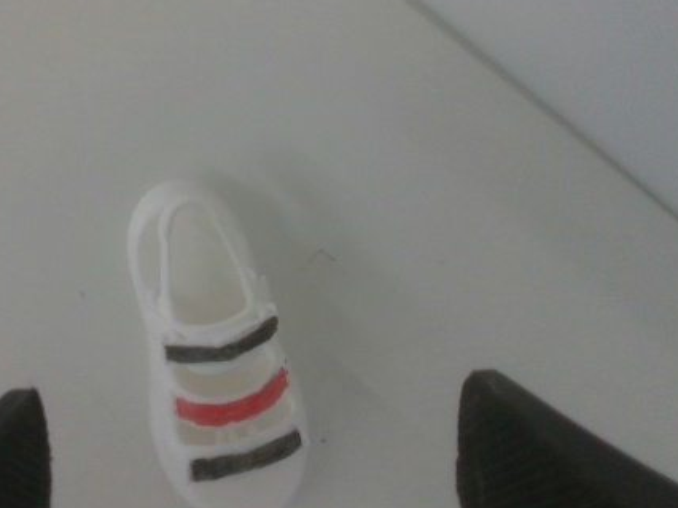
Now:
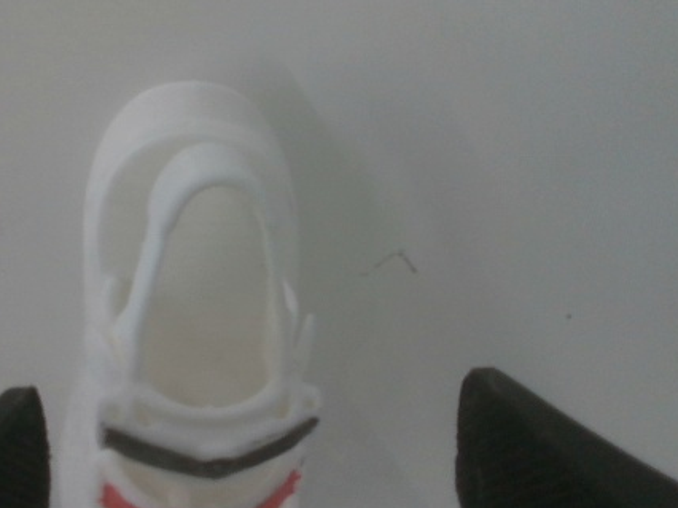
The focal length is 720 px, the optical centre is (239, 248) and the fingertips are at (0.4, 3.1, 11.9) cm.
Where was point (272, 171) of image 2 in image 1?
[222, 212]
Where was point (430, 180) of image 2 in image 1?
[322, 203]
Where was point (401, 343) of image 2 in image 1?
[342, 305]
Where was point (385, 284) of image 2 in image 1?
[319, 271]
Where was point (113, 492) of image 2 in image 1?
[182, 403]
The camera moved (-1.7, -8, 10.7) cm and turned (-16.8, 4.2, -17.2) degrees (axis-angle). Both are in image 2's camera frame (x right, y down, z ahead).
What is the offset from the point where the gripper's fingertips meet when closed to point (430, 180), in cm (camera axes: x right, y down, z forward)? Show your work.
In image 1: (322, 203)
Lens distortion: small
With the camera's turn undone = (322, 203) rotated by (16.8, -4.2, 17.2) degrees = (315, 6)
Shift in y = 6 - 180 = -174 px
Pixels from centre = 6 - 248 = -242 px
Depth = (focal length * move down - pixels from centre * move ahead) / shift = (720 * (-8) - (-242) * 10.7) / (-174) = (-5760 - (-2589.4)) / (-174) = -3170.6 / (-174) = 18.2 cm
Right of the camera = (x - centre x) * depth / focal length = (430 - 239) * 18.2 / 720 = 4.8 cm
Down from the camera = (y - centre y) * depth / focal length = (180 - 248) * 18.2 / 720 = -1.7 cm
Offset = (right, down, depth) - fingertips = (4.8, -1.7, 18.2) - (0.4, 3.1, 11.9) = (4.4, -4.8, 6.3) cm
If I closed now, would that point be between the fingertips? no
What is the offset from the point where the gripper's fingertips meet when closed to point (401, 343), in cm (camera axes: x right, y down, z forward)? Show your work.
In image 1: (342, 305)
Lens distortion: small
With the camera's turn undone = (342, 305) rotated by (16.8, -4.2, 17.2) degrees = (300, 115)
Shift in y = 115 - 343 = -228 px
Pixels from centre = 115 - 248 = -133 px
Depth = (focal length * move down - pixels from centre * move ahead) / shift = (720 * (-8) - (-133) * 10.7) / (-228) = (-5760 - (-1423.1)) / (-228) = -4336.9 / (-228) = 19.0 cm
Right of the camera = (x - centre x) * depth / focal length = (401 - 239) * 19.0 / 720 = 4.3 cm
Down from the camera = (y - centre y) * depth / focal length = (343 - 248) * 19.0 / 720 = 2.5 cm
Offset = (right, down, depth) - fingertips = (4.3, 2.5, 19.0) - (0.4, 3.1, 11.9) = (3.9, -0.6, 7.1) cm
If I closed now, would that point be between the fingertips? no
